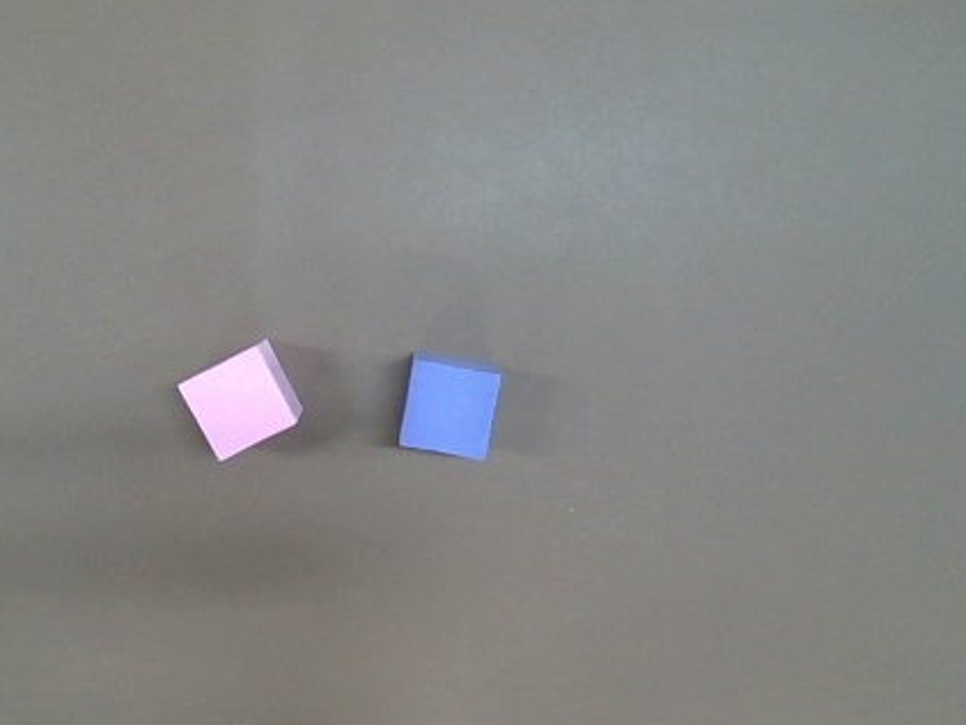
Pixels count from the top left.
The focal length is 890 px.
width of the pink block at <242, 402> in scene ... 6.7 cm
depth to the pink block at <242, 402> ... 60.1 cm
